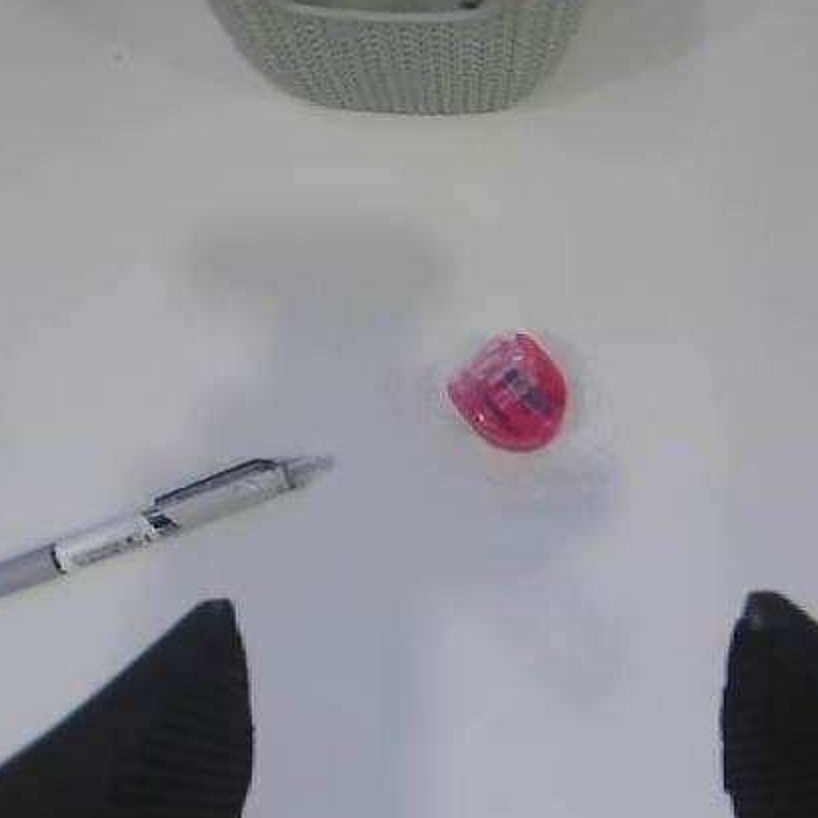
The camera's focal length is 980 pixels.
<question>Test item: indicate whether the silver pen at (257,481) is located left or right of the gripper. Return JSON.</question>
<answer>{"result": "left"}</answer>
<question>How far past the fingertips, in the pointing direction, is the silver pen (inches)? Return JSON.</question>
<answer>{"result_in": 8}</answer>
